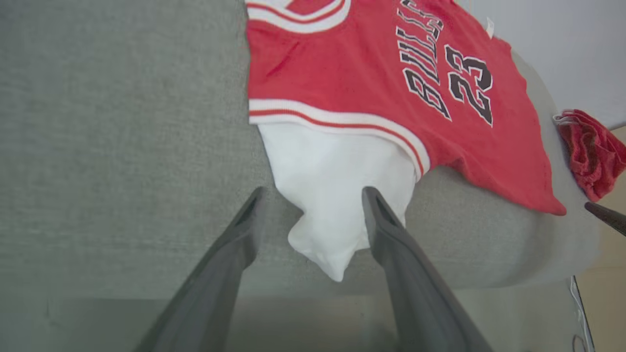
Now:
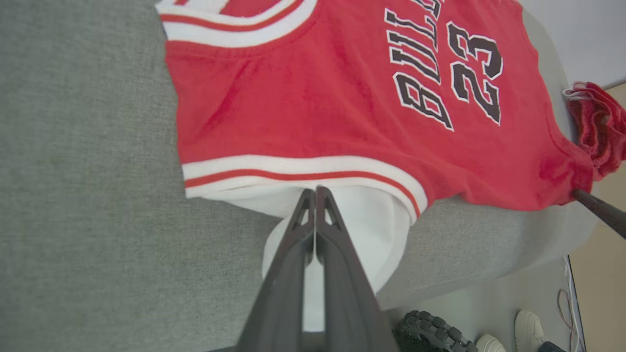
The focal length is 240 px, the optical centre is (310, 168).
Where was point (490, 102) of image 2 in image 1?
[482, 107]
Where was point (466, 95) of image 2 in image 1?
[462, 97]
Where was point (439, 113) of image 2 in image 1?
[439, 105]
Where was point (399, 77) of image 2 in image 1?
[407, 71]
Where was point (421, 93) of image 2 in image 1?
[424, 87]
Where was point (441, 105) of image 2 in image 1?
[440, 100]
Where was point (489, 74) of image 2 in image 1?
[481, 87]
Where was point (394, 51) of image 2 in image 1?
[403, 54]
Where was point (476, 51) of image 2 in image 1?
[469, 68]
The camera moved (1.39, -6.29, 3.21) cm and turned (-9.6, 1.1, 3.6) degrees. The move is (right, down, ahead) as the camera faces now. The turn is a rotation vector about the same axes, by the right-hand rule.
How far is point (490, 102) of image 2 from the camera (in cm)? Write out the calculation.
Match in image 1: (482, 107)
Lens distortion: small
Without the rotation = (482, 107) rotated by (9.6, -1.1, -3.6) degrees = (480, 52)
Shift in y = 52 − 102 = -50 px
Pixels from centre = 52 − 168 = -116 px
Depth = (focal length × move down − pixels from centre × move ahead) ÷ shift = (240 × (-6.29) − (-116) × 3.21) ÷ (-50) = (-1509.6 − (-372.36)) ÷ (-50) = -1137.24 ÷ (-50) = 22.7 cm
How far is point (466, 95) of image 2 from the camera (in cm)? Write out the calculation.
Match in image 1: (462, 97)
Lens distortion: small
Without the rotation = (462, 97) rotated by (9.6, -1.1, -3.6) degrees = (460, 42)
Shift in y = 42 − 95 = -53 px
Pixels from centre = 42 − 168 = -126 px
Depth = (focal length × move down − pixels from centre × move ahead) ÷ shift = (240 × (-6.29) − (-126) × 3.21) ÷ (-53) = (-1509.6 − (-404.46)) ÷ (-53) = -1105.14 ÷ (-53) = 20.9 cm
